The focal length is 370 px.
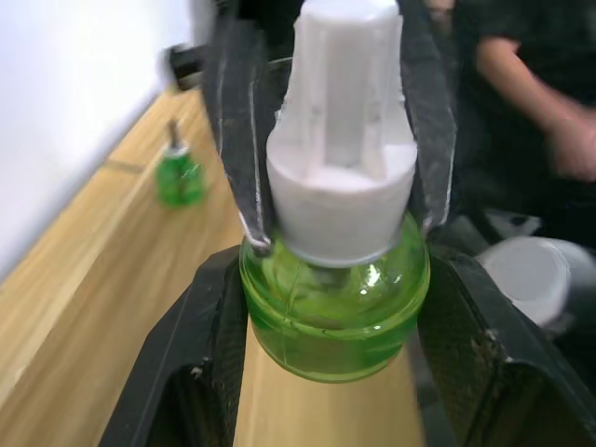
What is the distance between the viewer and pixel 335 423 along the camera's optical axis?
0.710 ft

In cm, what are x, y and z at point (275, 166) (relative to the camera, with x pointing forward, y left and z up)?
(6.1, 0.4, 0.9)

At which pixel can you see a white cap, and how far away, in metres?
(344, 177), 0.056 metres

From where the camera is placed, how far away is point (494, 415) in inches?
2.42

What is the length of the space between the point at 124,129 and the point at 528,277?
0.449m

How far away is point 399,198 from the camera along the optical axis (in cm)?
5.9

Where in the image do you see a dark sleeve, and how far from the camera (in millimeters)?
(535, 42), 831 millimeters

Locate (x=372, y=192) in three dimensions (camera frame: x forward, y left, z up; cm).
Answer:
(5.6, -1.1, 0.5)

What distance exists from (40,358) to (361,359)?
237mm

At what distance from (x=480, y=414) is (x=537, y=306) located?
0.902 ft

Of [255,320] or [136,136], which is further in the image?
[136,136]

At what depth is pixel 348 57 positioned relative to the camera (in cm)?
5.2

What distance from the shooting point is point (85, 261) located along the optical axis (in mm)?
283

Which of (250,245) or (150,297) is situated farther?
(150,297)

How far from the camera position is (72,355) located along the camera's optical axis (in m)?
0.230

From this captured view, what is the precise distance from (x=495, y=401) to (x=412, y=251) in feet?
0.095

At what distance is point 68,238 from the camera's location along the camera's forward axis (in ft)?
0.978

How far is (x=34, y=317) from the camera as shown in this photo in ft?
0.809

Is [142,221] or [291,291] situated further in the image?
[142,221]
